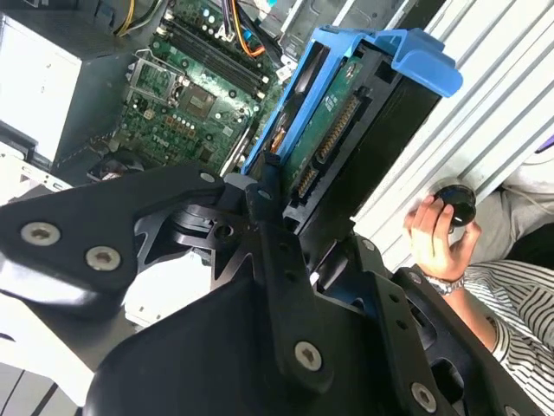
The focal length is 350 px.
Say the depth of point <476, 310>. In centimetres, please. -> 65.9 cm.
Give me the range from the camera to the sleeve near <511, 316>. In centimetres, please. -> 76.7 cm.
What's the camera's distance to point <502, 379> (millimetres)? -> 85 mm.
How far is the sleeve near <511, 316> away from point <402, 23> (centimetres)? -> 75.8 cm.
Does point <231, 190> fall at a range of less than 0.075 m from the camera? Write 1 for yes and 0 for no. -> 0
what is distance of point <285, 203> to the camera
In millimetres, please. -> 130 mm.
